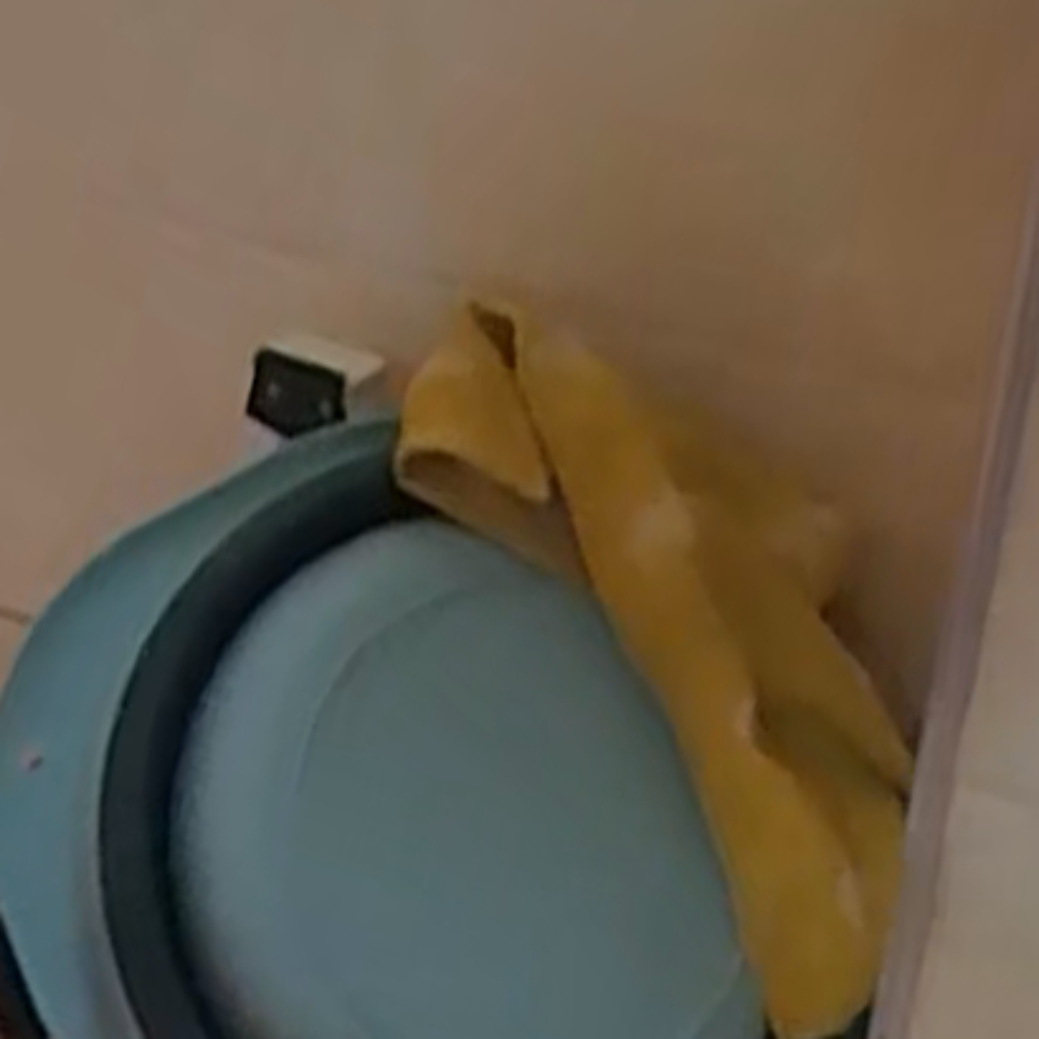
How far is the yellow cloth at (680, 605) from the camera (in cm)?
83.7
